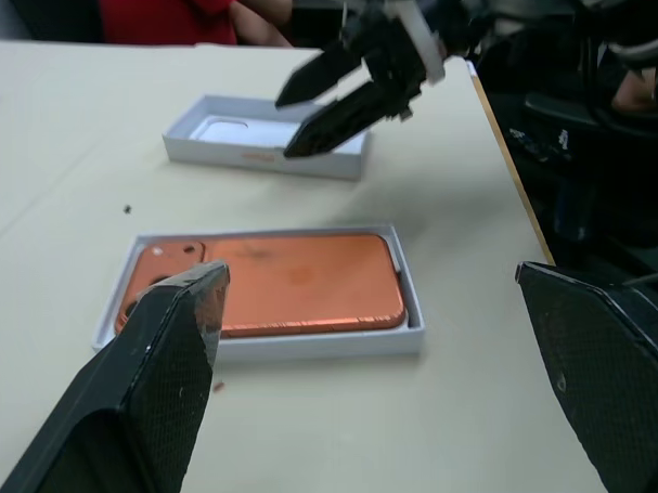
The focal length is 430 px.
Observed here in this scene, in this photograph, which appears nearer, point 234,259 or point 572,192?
point 234,259

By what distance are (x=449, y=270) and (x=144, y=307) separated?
9.72 inches

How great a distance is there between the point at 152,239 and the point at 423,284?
0.186 metres

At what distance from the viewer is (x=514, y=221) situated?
1.094ft

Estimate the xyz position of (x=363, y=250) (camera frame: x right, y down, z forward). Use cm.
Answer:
(2.3, 0.3, 28.1)

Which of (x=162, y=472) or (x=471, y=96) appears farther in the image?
(x=471, y=96)

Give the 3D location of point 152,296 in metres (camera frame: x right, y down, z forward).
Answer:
(-0.031, 0.009, 0.075)

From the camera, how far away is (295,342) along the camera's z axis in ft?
0.757

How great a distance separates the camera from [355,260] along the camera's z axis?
10.87 inches

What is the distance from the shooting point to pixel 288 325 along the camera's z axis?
0.238m

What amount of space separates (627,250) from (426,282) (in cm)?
84.9

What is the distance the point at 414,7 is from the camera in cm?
24.3

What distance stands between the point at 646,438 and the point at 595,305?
0.021 metres

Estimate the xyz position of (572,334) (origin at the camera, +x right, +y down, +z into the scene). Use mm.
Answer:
(45, 16, 79)

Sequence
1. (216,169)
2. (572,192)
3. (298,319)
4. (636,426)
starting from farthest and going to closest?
(572,192) → (216,169) → (298,319) → (636,426)

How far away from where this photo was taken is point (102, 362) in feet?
0.201

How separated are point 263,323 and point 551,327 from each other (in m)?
0.174

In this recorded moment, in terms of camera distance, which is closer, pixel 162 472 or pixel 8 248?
pixel 162 472

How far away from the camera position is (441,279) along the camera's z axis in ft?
0.935

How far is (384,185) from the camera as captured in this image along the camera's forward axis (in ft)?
1.195

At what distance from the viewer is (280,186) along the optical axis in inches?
14.26

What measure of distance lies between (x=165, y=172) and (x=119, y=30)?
0.680 metres

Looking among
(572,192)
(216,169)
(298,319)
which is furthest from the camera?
(572,192)
